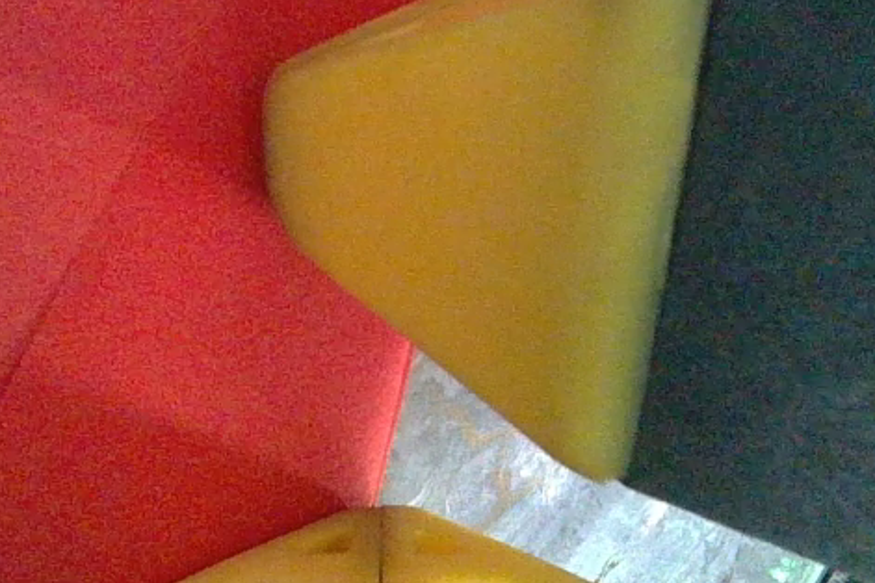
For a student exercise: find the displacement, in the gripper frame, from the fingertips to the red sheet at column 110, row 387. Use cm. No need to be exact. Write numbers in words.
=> Two centimetres to the left, four centimetres up, two centimetres back.
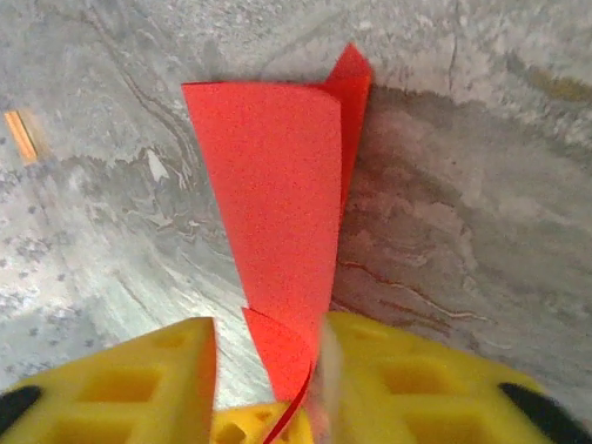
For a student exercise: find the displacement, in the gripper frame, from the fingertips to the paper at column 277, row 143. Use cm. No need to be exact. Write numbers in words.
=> Zero centimetres to the right, two centimetres up, six centimetres forward.
